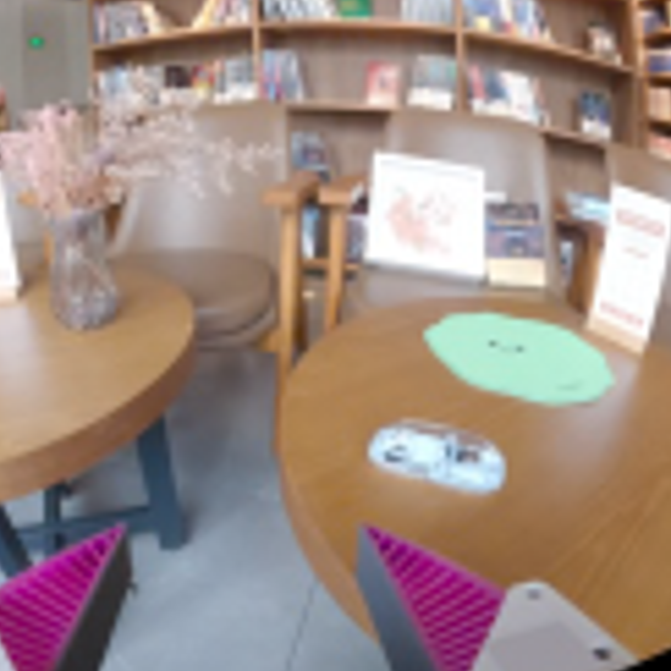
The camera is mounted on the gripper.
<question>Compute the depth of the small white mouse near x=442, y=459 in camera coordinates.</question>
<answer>~38 centimeters</answer>
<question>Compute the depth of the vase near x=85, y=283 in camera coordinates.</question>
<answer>~55 centimeters</answer>
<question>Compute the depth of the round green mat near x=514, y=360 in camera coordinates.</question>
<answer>~56 centimeters</answer>
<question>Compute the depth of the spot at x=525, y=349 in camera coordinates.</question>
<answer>~58 centimeters</answer>
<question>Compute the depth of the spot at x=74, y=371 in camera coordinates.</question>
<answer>~48 centimeters</answer>
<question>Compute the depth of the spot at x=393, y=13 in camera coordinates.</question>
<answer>~193 centimeters</answer>
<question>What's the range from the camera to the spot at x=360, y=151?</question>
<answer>~224 centimeters</answer>
